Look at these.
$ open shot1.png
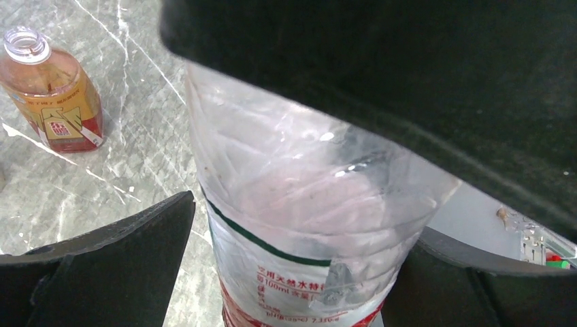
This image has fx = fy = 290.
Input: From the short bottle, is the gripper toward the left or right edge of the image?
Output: right
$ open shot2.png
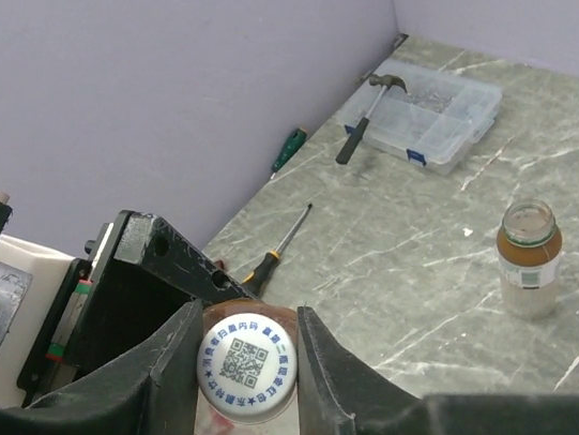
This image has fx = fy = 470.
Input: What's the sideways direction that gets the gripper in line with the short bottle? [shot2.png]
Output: right
